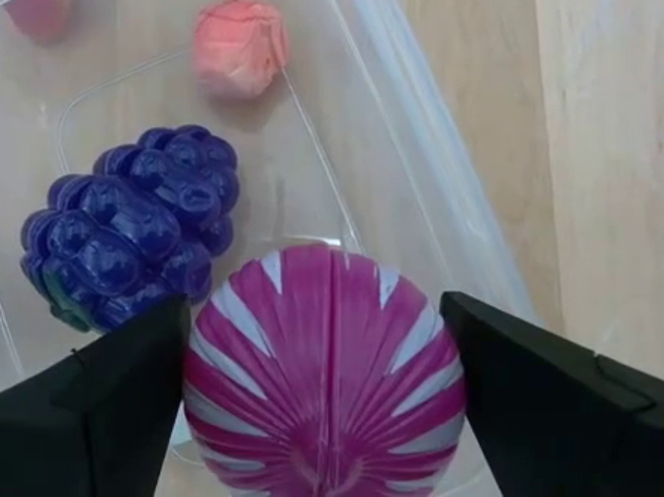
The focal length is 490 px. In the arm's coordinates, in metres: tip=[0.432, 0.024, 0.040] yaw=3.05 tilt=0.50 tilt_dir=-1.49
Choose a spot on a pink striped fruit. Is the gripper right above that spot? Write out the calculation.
Pink striped fruit: pixel (327, 385)
Going straight down, the gripper lands at: (314, 312)
Error right in the picture ~ 0.002 m
Error up in the picture ~ -0.011 m
Picture right, in the arm's axes = (cos(yaw), sin(yaw)) = (cos(3.05), sin(3.05)) = (-0.996, 0.091)
Picture up, in the arm's axes = (-sin(yaw), cos(yaw)) = (-0.091, -0.996)
Move = error right * picture right + error up * picture up = 0.002 * (-0.996, 0.091) + (-0.011) * (-0.091, -0.996) = (-0.001, 0.011) m
New position = tip + move = (0.432, 0.024) + (-0.001, 0.011) = (0.431, 0.035) m
Length of the move = sqrt((-0.001)**2 + 0.011**2) = 0.011 m
Lined up (within 0.02 m)? 0.011 < 0.02, so yes
